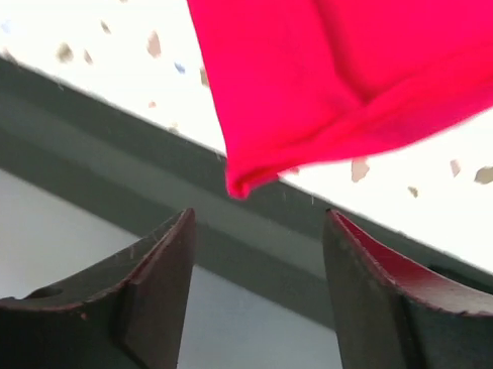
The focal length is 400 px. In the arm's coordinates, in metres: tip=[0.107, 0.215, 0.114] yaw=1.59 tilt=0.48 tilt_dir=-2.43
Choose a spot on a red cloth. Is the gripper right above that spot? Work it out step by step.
Red cloth: at (358, 39)
Where the gripper would land: (316, 119)
Error right in the picture ≈ 0.020 m
Error up in the picture ≈ 0.048 m
Picture right, in the arm's axes = (cos(yaw), sin(yaw)) = (cos(1.59), sin(1.59)) = (-0.019, 1.000)
Picture up, in the arm's axes = (-sin(yaw), cos(yaw)) = (-1.000, -0.019)
Move = error right · picture right + error up · picture up = 0.020 · (-0.019, 1.000) + 0.048 · (-1.000, -0.019) = (-0.048, 0.019) m
Goal = tip + move = (0.107, 0.215) + (-0.048, 0.019) = (0.059, 0.234) m
Length of the move = √((-0.048)² + 0.019²) = 0.052 m
Lined up (within 0.02 m)? 0.052 ≥ 0.02, so no
